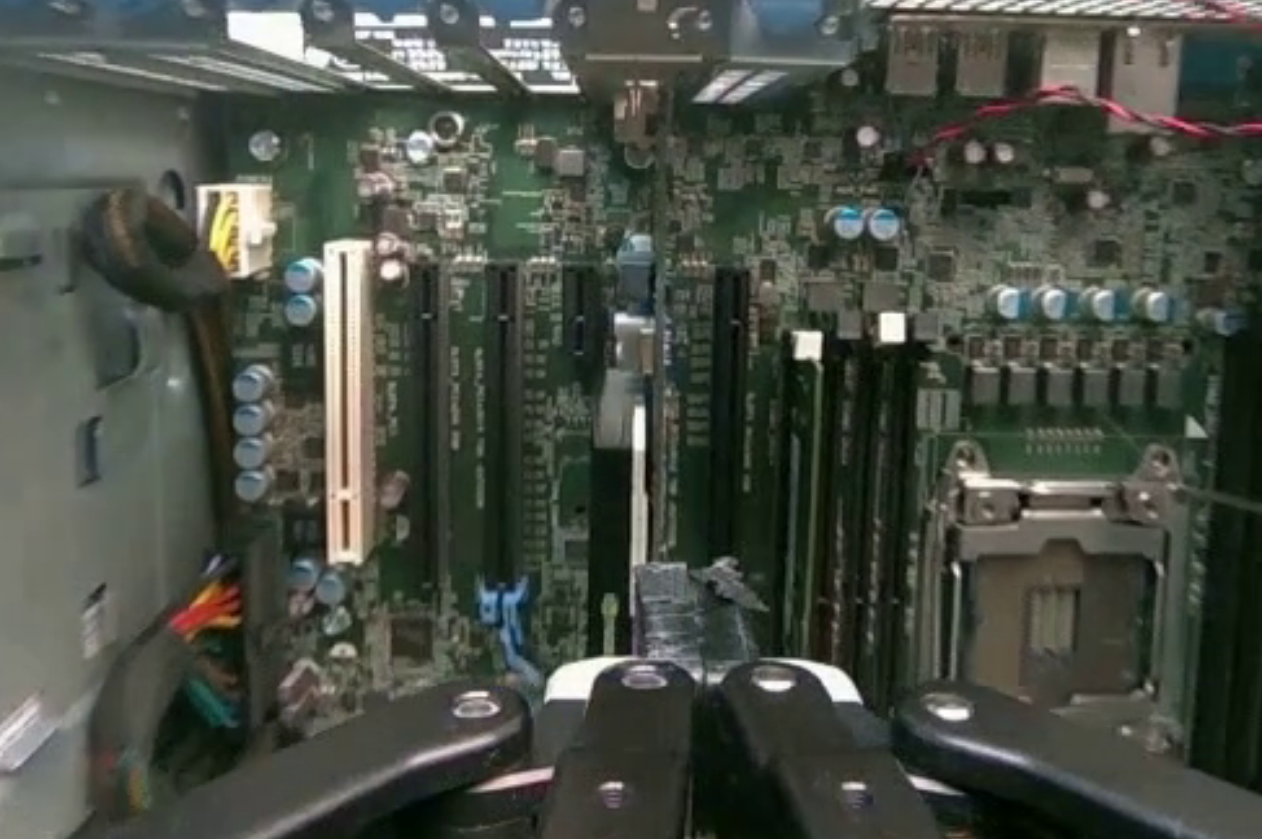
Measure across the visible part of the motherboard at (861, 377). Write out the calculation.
Real size ≈ 27.4 cm
Edges: (236, 364), (1221, 385)
Size in pixels = √((1221 - 236)² + (385 - 364)²) = 985 px
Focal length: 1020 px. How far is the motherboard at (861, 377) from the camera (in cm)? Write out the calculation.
Distance = focal length × real size / size in pixels = 1020 × 27.4 / 985 = 28.4 cm
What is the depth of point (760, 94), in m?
0.239
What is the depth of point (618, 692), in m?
0.107
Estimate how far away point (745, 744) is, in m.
0.098
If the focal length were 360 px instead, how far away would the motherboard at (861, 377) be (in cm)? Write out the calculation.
Distance = focal length × real size / size in pixels = 360 × 27.4 / 985 = 10.0 cm
